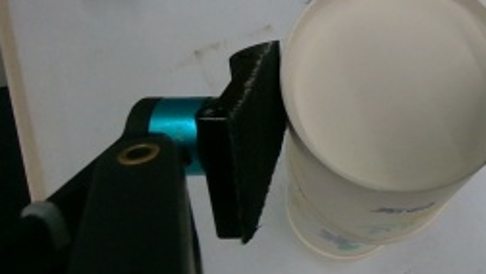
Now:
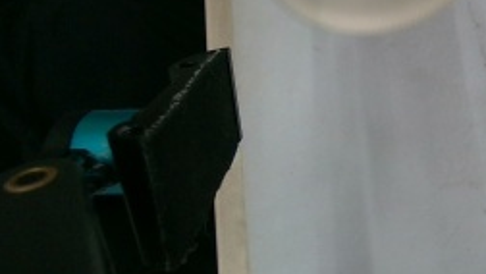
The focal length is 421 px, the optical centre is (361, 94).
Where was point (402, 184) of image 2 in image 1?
hidden
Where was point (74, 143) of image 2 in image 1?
on the gripper
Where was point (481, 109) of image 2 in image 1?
hidden
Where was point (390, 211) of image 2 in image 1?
hidden
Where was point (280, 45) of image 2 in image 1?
[70, 135]
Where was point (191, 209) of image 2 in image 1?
on the gripper
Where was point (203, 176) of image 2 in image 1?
on the gripper
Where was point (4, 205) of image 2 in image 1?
on the gripper
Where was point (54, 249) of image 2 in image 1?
on the gripper
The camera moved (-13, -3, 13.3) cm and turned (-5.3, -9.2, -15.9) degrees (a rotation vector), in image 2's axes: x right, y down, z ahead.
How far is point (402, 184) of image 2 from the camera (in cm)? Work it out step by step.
Same point in image 1: hidden, so can't triangulate
Depth ≈ 21.7 cm
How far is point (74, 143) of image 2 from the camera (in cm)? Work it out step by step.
Same point in image 1: it moves with the camera, so can't triangulate
Depth ≈ 7.8 cm
